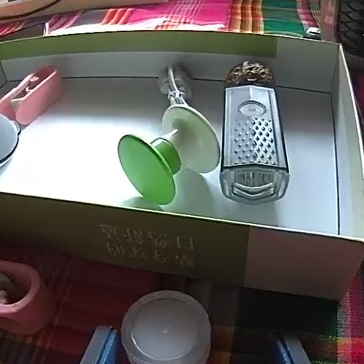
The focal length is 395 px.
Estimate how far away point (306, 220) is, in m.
0.159
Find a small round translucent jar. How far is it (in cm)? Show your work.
Position in the image: (166, 339)
Edge pixels: (124, 348), (211, 329)
Size in the image = √((211 − 124)² + (348 − 329)²) = 89 px
Physical size ≈ 2.7 cm
Distance = focal length × physical size ÷ size in the image = 395 × 2.7 ÷ 89 = 12.0 cm
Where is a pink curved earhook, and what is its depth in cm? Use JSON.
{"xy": [1, 297], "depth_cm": 12.7}
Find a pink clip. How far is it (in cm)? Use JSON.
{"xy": [31, 89], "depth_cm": 22.9}
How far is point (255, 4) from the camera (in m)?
0.351
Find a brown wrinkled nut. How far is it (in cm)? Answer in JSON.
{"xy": [250, 72], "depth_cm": 19.7}
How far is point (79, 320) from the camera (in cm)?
13.9
